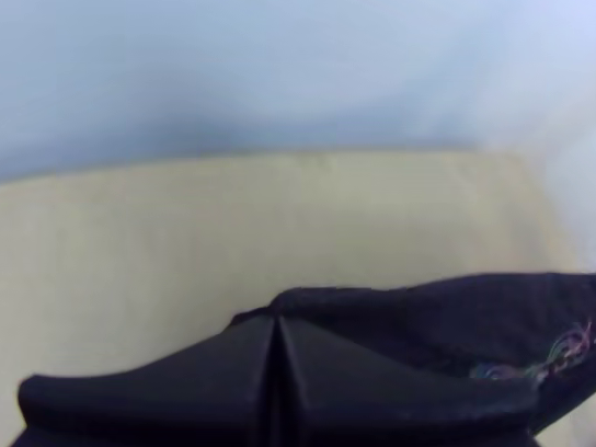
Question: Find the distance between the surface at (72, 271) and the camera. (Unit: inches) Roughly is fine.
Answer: 11 in

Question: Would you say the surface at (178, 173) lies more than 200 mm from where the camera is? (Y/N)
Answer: Y

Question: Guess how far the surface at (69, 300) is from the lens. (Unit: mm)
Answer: 265 mm

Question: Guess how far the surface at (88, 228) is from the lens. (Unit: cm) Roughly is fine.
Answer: 30 cm

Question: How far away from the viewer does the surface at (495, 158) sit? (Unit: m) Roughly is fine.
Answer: 0.71 m

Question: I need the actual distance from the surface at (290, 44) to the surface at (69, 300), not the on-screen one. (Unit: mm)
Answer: 316 mm

